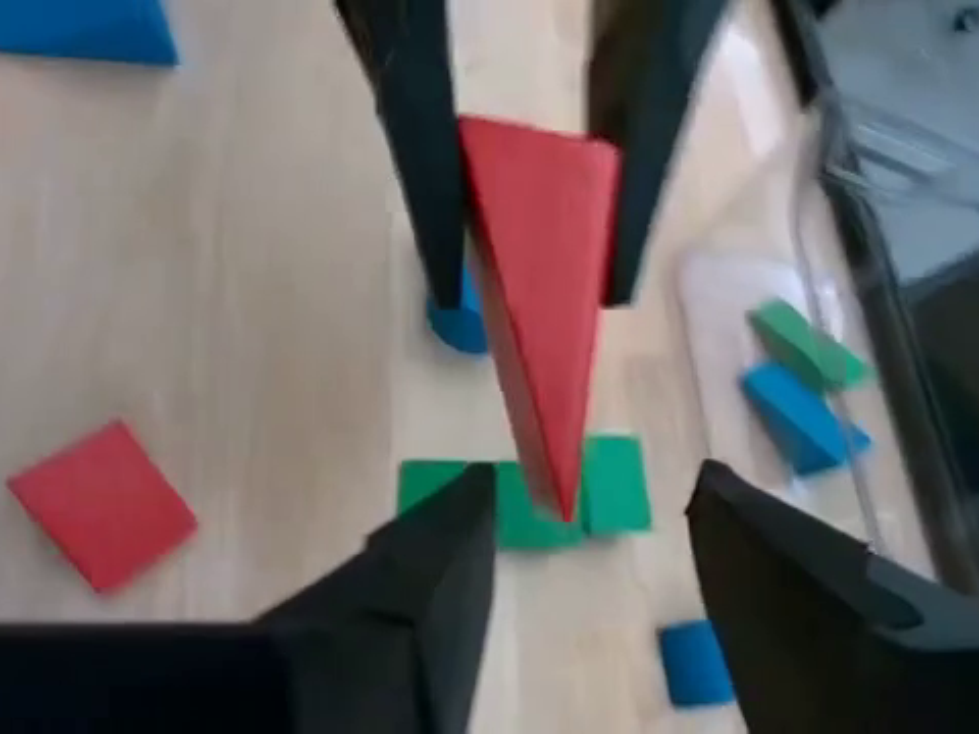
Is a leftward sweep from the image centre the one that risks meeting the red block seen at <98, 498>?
Yes
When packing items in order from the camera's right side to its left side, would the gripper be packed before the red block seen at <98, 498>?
Yes
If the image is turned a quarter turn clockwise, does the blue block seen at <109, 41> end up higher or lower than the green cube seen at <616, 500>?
Higher
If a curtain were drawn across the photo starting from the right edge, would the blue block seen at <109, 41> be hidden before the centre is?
No
